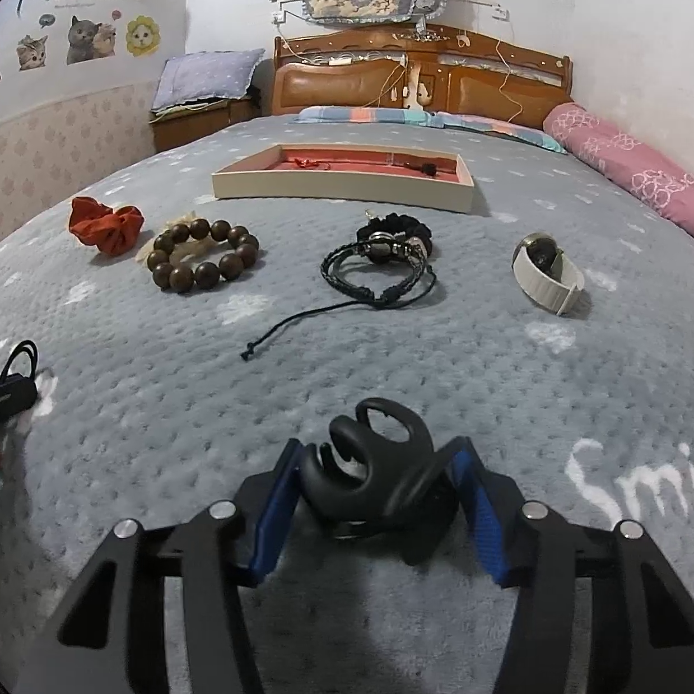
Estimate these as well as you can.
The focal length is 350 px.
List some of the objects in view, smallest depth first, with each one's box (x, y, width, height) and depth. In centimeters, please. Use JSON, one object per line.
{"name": "white wristwatch", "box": [512, 234, 73, 81], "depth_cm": 21.3}
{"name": "black braided bracelet", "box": [241, 237, 196, 124], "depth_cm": 21.6}
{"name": "brown wooden bead bracelet", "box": [146, 218, 113, 76], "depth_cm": 21.6}
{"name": "beige scrunchie", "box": [135, 211, 84, 56], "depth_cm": 26.1}
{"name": "shallow rectangular box", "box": [212, 143, 262, 70], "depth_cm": 48.3}
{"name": "wooden nightstand", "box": [150, 96, 110, 56], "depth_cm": 149.0}

